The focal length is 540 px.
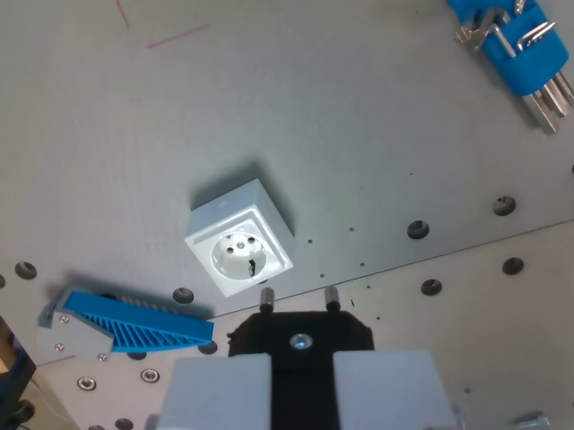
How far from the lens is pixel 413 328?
1.642ft

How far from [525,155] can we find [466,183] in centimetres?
4.8

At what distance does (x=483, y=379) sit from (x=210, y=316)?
275 millimetres

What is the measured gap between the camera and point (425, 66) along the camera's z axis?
0.387 m

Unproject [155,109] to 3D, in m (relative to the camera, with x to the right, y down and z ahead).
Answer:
(-0.102, -0.081, 0.397)

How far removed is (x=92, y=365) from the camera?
1.700 ft

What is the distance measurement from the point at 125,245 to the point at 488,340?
34.3 cm

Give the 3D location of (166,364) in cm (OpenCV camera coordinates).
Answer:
(-12.2, 13.9, 51.7)

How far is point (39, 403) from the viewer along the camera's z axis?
7.007ft

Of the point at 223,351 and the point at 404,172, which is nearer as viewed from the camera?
the point at 404,172

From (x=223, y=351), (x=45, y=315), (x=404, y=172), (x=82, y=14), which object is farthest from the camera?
(x=223, y=351)

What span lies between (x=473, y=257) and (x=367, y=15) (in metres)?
0.223

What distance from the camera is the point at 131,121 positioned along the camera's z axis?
401 mm

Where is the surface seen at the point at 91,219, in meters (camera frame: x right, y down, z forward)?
(-0.166, 0.000, 0.441)

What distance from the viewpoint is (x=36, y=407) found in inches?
84.50

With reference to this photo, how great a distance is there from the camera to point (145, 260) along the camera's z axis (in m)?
0.460

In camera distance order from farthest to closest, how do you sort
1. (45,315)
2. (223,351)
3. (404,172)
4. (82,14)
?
1. (223,351)
2. (45,315)
3. (404,172)
4. (82,14)

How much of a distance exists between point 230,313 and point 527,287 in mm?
267

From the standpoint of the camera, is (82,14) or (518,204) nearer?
(82,14)

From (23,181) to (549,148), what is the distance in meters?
0.411

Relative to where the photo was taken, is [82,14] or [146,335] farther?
[146,335]

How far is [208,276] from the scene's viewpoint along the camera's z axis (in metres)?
0.469

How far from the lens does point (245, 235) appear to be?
0.410 metres
